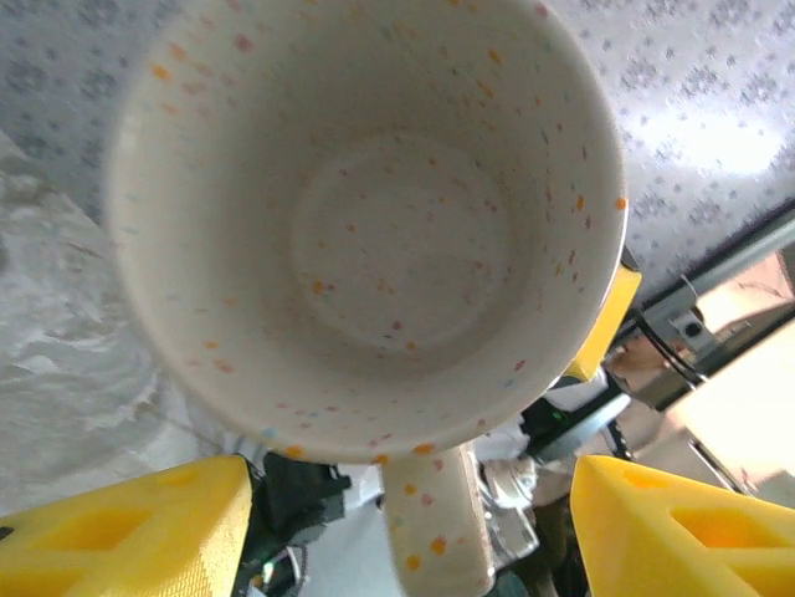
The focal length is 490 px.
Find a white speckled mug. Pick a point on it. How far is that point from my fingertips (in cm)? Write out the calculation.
Where the fingertips would meet: pixel (410, 483), depth ≈ 9.3 cm
White speckled mug: pixel (368, 204), depth ≈ 13.1 cm
Forward = object depth - fingertip depth = 13.1 - 9.3 = 3.8 cm
Right of the fingertips ≈ -1.1 cm
Down from the fingertips ≈ -6.0 cm
Distance = sqrt(forward^2 + right^2 + down^2) = sqrt(3.8^2 + (-1.1)^2 + (-6.0)^2) = 7.2 cm
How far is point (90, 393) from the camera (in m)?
0.456
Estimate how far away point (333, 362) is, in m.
0.118
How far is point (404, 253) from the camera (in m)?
0.131
